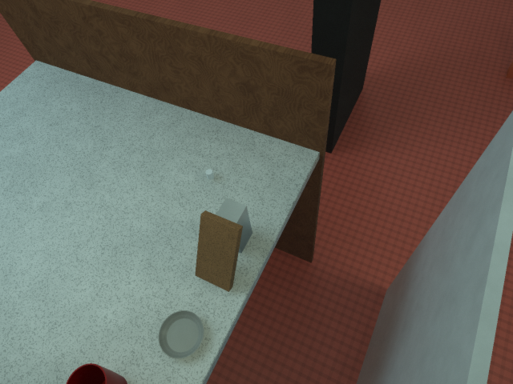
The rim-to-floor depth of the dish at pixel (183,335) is 0.5 inches.
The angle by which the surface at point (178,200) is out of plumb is 90 deg.
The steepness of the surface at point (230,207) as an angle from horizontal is 0 deg.
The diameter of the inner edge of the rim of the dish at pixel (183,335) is 3.7 inches.
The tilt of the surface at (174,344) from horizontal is 1 deg.
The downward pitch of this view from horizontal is 58 deg.
